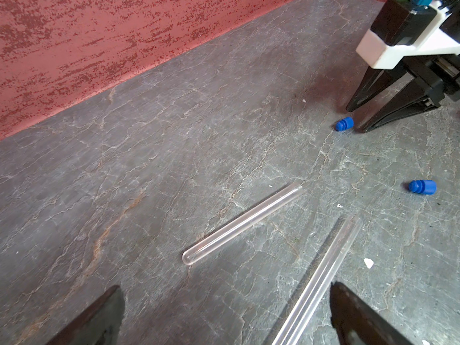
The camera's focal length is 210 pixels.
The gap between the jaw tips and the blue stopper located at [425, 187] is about 27 cm.
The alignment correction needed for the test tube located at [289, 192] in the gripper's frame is 7 cm right and 4 cm down.
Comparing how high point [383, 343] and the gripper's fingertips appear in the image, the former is lower.
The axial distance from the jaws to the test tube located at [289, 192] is 15 cm.
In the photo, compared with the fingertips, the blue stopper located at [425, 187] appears higher.
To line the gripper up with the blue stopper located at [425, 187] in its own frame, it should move 22 cm right and 3 cm down.
